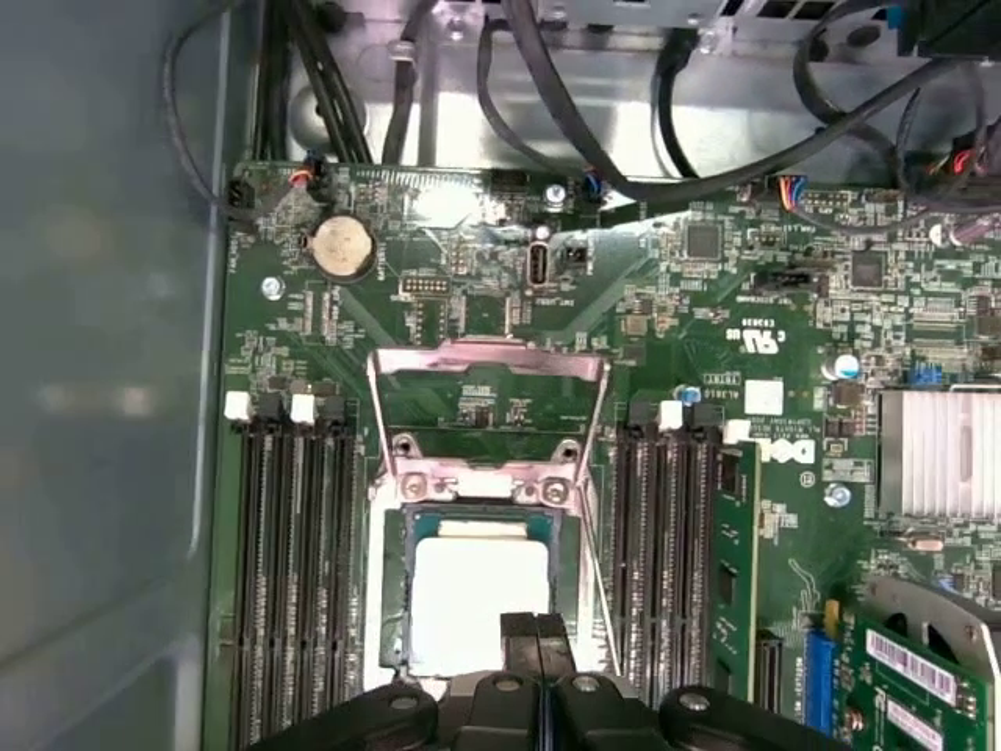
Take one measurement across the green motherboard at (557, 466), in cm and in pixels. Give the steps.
True size ≈ 22.4 cm
Edges: (220, 456), (880, 477)
Size in pixels = √((880 − 220)² + (477 − 456)²) = 660 px
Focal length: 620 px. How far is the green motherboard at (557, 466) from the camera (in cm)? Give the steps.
Distance = focal length × true size / size in pixels = 620 × 22.4 / 660 = 21.0 cm
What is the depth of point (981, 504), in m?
0.200
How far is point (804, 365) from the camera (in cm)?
21.2
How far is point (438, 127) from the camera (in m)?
0.227
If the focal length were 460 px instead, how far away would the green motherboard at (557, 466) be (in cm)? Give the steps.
Distance = focal length × true size / size in pixels = 460 × 22.4 / 660 = 15.6 cm
